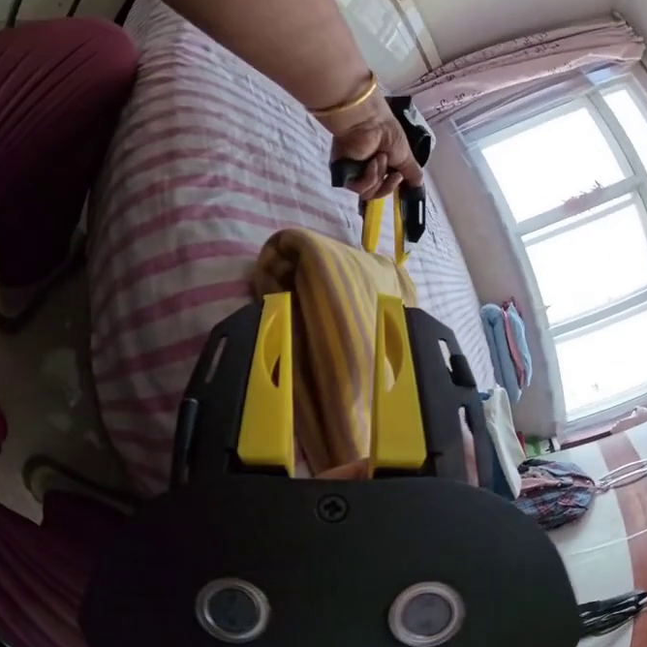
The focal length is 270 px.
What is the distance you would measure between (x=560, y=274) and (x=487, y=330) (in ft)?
3.926

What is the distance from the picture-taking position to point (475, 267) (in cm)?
234.3

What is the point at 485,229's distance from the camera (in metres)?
2.234

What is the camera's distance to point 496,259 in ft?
7.339

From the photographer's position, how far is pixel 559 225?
193.8 centimetres

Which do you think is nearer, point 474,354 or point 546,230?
point 474,354

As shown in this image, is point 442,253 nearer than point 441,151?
Yes

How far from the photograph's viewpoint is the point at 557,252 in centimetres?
200.7

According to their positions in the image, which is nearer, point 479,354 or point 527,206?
point 479,354

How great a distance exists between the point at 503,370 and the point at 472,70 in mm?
2822

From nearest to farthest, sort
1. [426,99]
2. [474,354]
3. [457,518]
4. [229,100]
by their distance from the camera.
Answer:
[457,518], [229,100], [474,354], [426,99]

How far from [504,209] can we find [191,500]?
9.847 feet

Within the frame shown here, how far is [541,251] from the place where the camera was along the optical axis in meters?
2.094

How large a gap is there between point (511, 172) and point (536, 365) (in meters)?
1.967

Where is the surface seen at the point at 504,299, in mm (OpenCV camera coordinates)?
(1732, -198, 2248)

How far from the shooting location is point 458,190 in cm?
228.4

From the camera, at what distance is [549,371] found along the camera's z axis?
2083 millimetres

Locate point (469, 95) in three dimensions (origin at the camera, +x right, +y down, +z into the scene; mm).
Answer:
(1436, -2219, 1826)

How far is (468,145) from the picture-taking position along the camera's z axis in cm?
213.8

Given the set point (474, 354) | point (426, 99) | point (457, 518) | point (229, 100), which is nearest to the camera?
point (457, 518)

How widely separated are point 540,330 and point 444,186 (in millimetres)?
1733

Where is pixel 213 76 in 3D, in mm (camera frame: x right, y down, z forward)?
(-212, -447, 344)

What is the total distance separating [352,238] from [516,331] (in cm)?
186.9
